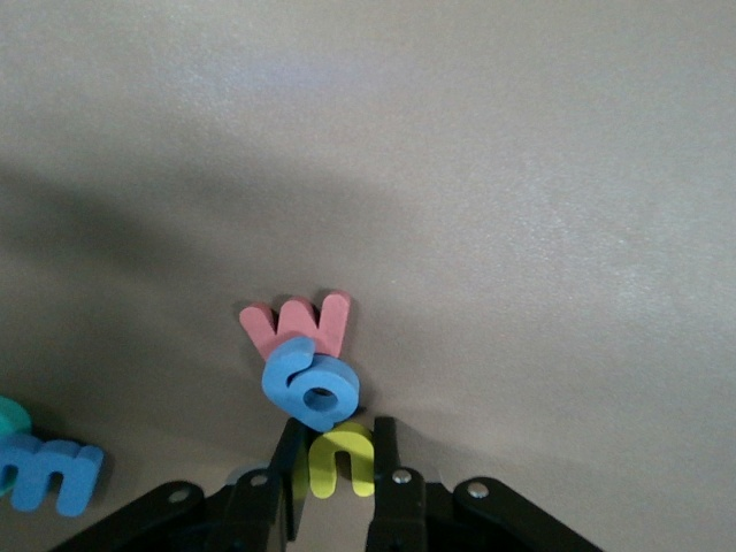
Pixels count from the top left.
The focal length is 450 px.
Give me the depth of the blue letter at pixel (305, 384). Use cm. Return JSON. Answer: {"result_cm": 13.8}
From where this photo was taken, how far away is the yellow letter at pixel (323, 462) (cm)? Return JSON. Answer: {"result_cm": 14.7}
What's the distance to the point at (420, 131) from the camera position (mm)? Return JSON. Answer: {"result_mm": 144}
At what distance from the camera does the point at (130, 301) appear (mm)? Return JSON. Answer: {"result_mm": 155}
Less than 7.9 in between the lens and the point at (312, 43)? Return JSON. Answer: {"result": true}
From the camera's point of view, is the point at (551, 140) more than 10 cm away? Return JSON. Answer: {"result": true}
